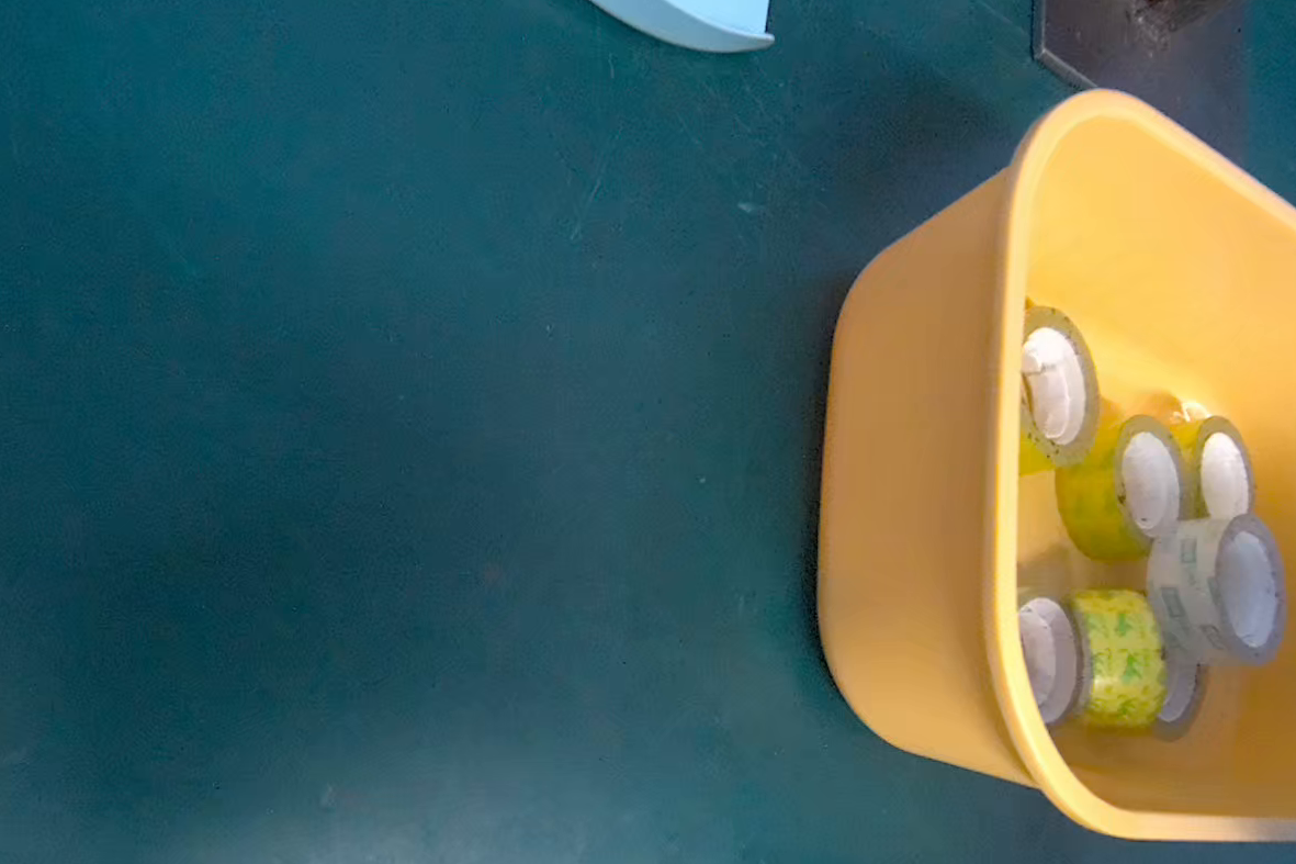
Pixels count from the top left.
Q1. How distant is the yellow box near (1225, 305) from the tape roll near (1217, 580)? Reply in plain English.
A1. Going straight from the tape roll near (1217, 580) to the yellow box near (1225, 305) covers 86 millimetres.

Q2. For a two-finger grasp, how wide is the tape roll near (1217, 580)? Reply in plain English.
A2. To grasp the tape roll near (1217, 580), the gripper must open about 44 millimetres.

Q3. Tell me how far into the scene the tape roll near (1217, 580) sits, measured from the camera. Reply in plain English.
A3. Seen from the camera, the tape roll near (1217, 580) lies at a depth of 223 millimetres.

